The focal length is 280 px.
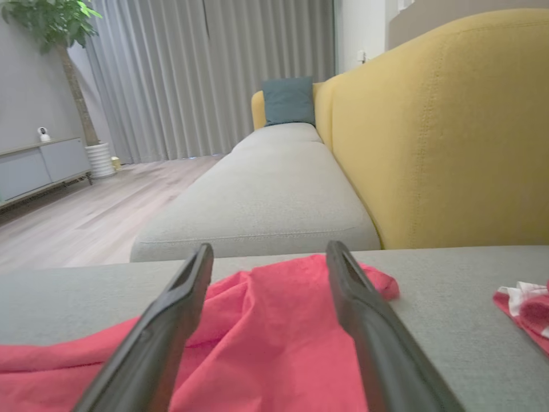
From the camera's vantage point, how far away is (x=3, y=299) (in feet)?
1.225

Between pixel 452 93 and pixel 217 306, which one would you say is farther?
pixel 452 93

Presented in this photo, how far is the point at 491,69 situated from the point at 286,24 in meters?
3.452

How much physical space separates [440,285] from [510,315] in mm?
67

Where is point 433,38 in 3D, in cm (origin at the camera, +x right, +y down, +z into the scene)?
(24.6, -25.8, 45.3)

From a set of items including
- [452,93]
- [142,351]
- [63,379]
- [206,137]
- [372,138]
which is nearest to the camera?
[142,351]

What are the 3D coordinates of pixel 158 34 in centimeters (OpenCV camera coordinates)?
(-136.4, -201.1, 337.2)

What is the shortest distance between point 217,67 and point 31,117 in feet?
6.612

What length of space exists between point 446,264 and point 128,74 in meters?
4.151

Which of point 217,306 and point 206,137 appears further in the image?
point 206,137

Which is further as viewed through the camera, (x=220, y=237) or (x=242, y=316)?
(x=220, y=237)

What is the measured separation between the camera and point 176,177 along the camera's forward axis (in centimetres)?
279.3

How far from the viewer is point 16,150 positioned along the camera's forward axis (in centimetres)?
210.1

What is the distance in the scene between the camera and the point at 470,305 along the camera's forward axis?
266mm

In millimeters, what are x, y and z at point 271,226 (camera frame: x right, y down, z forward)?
(-6, 43, 586)

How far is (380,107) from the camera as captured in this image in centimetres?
60.3

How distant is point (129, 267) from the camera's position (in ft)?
1.406

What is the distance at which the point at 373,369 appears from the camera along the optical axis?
0.064 meters

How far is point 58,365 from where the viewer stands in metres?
0.183

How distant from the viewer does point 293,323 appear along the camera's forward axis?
0.767 ft

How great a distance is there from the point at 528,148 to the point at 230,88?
3.540m

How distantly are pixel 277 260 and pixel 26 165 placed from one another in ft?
8.875

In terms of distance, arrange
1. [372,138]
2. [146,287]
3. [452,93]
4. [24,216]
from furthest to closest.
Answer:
1. [24,216]
2. [372,138]
3. [452,93]
4. [146,287]
